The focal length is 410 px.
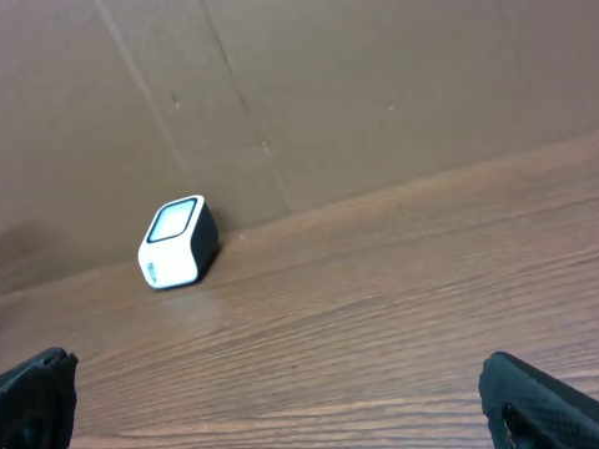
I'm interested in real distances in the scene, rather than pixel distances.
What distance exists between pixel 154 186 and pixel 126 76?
0.18 m

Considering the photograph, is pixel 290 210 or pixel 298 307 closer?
pixel 298 307

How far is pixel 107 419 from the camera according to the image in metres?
0.38

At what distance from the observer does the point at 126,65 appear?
0.59 m

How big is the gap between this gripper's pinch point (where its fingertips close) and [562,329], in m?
0.28

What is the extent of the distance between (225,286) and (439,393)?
1.038 feet

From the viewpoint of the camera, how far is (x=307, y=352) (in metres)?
0.37

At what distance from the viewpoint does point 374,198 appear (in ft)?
1.97

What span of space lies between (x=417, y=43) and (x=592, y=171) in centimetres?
25.7

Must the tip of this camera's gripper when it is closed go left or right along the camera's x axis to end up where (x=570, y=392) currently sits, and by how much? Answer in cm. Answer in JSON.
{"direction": "right", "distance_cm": 5.2}

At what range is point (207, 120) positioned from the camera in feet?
2.00

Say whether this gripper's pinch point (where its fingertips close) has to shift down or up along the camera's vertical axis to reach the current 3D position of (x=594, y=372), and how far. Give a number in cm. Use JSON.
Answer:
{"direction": "down", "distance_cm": 6.0}

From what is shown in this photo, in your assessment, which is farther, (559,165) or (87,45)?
(87,45)

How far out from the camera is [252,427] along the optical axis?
317mm

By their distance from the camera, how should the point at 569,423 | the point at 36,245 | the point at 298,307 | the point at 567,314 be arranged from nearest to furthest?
1. the point at 569,423
2. the point at 567,314
3. the point at 298,307
4. the point at 36,245

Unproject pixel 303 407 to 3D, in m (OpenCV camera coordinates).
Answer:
(0.003, 0.144, 0.319)

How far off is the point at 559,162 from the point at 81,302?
28.51 inches

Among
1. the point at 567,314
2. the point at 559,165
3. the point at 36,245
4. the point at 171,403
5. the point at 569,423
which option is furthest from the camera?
the point at 36,245

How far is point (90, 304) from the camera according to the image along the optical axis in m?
0.63

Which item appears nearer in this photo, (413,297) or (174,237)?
(413,297)

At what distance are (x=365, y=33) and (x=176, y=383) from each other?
1.557 feet

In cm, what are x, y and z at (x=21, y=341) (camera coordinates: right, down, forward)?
(-42.9, 18.0, 60.7)

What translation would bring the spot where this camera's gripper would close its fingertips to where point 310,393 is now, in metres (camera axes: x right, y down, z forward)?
(0.011, 0.103, 0.233)

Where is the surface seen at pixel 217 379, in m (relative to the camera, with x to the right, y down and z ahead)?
(-0.078, 0.147, 0.380)

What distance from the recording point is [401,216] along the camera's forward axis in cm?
52.7

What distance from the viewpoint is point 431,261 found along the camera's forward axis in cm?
42.3
